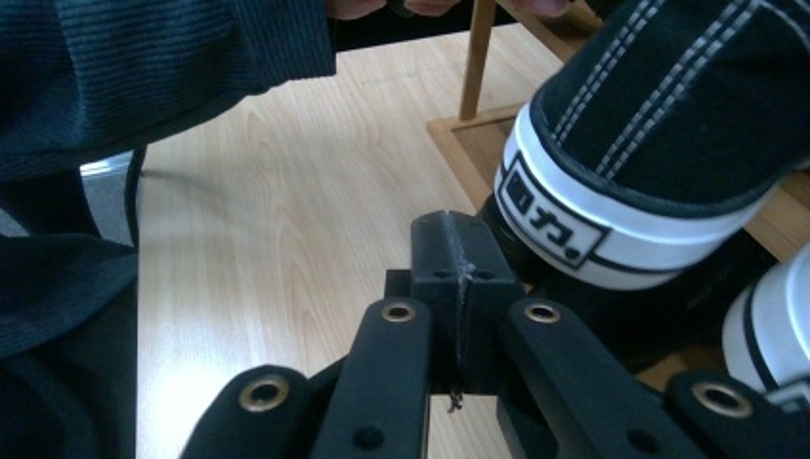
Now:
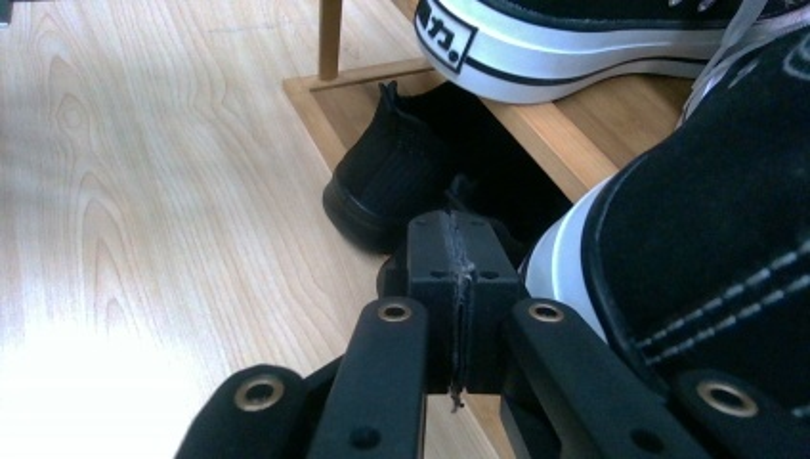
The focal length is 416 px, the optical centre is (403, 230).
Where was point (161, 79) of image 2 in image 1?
[327, 126]
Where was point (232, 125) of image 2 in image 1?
[386, 163]
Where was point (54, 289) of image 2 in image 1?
[264, 301]
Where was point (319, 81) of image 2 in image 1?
[459, 121]
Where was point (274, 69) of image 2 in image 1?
[418, 113]
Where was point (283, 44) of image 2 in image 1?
[424, 90]
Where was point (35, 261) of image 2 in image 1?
[249, 277]
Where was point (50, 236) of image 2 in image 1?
[258, 257]
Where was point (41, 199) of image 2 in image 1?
[249, 228]
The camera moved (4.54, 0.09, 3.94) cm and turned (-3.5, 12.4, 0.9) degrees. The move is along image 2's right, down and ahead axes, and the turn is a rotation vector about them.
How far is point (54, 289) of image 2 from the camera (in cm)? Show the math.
In image 1: (264, 301)
Lens distortion: small
With the camera's turn undone = (264, 301) rotated by (3.5, -12.4, -0.9) degrees = (157, 284)
Shift in x = 157 − 54 = 103 px
Pixels from centre = 157 − 403 = -246 px
Depth = (focal length × move right − pixels from centre × move ahead) / shift = (416 × 4.54 − (-246) × 3.94) / 103 = (1888.64 − (-969.24)) / 103 = 2857.88 / 103 = 27.7 cm
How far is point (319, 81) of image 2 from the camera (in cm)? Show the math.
In image 1: (459, 121)
Lens distortion: small
With the camera's turn undone = (459, 121) rotated by (3.5, -12.4, -0.9) degrees = (367, 94)
Shift in x = 367 − 319 = 48 px
Pixels from centre = 367 − 403 = -36 px
Depth = (focal length × move right − pixels from centre × move ahead) / shift = (416 × 4.54 − (-36) × 3.94) / 48 = (1888.64 − (-141.84)) / 48 = 2030.48 / 48 = 42.3 cm
